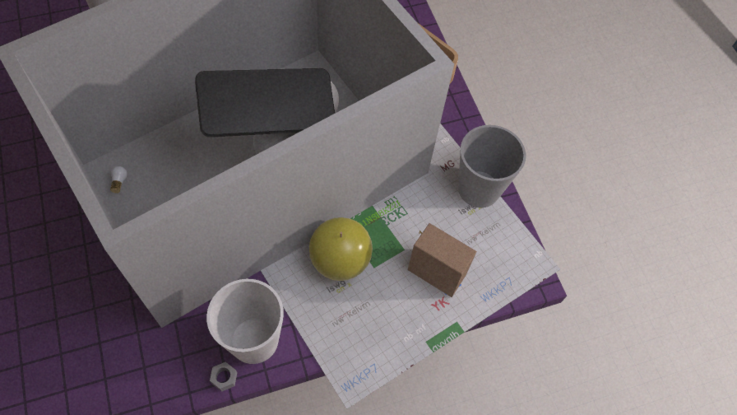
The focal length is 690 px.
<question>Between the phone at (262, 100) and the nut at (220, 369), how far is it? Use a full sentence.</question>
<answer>The phone at (262, 100) lies at a distance from the nut at (220, 369) of about 299mm.</answer>
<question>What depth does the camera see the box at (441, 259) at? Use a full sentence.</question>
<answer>Relative to the camera, the box at (441, 259) sits at a depth of 761mm.</answer>
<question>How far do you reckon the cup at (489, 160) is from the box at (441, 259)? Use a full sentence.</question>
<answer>The 3D distance between the cup at (489, 160) and the box at (441, 259) comes to 181mm.</answer>
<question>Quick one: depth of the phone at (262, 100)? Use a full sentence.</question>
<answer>Relative to the camera, the phone at (262, 100) sits at a depth of 751mm.</answer>
